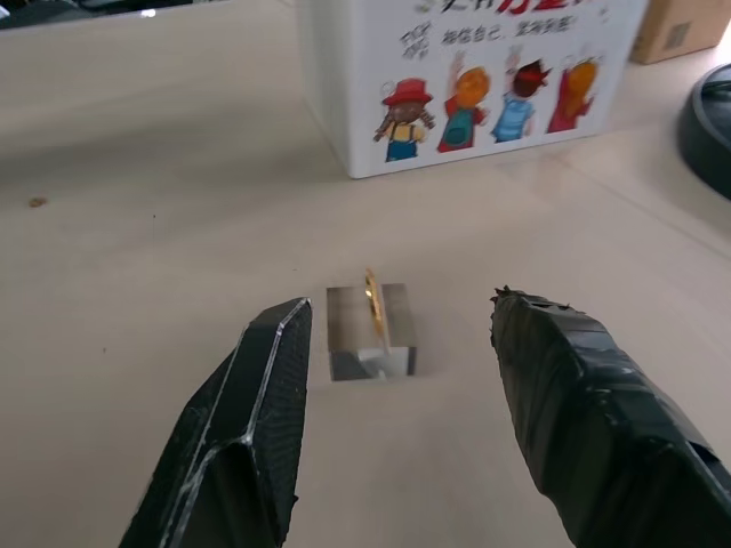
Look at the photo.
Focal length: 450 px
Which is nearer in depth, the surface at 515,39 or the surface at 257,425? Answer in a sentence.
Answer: It's the surface at 257,425.
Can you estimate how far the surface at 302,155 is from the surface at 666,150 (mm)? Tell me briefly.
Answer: Best guess: 222 mm.
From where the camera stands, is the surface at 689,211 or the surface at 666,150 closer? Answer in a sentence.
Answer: That's the surface at 689,211.
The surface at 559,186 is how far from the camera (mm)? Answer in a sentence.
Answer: That's 242 mm.
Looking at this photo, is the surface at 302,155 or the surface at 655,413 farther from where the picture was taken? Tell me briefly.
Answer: Probably the surface at 302,155.
